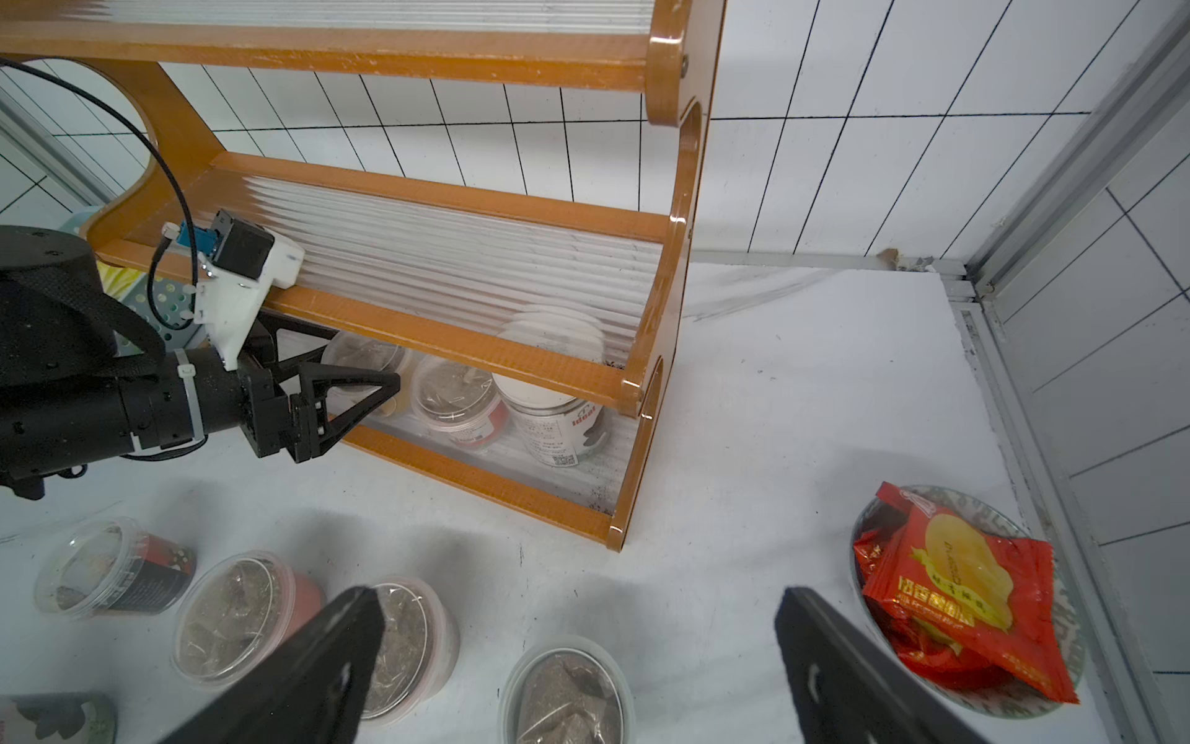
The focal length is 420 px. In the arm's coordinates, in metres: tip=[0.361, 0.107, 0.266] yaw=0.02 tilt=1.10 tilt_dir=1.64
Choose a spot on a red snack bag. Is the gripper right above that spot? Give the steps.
Red snack bag: at (964, 580)
Spot straight below the gripper: (610, 664)
Gap right in the picture ~ 0.209 m
Gap up in the picture ~ 0.039 m
Picture right, in the arm's axes = (cos(yaw), sin(yaw)) = (cos(0.02), sin(0.02)) = (1.000, 0.020)
Picture up, in the arm's axes = (-sin(yaw), cos(yaw)) = (-0.020, 1.000)
Move = gap right * picture right + gap up * picture up = 0.209 * (1.000, 0.020) + 0.039 * (-0.020, 1.000) = (0.208, 0.043) m
New position = tip + move = (0.361, 0.107) + (0.208, 0.043) = (0.569, 0.150) m
Length of the move = sqrt(0.208**2 + 0.043**2) = 0.212 m
Lined up (within 0.02 m)? 0.212 >= 0.02, so no
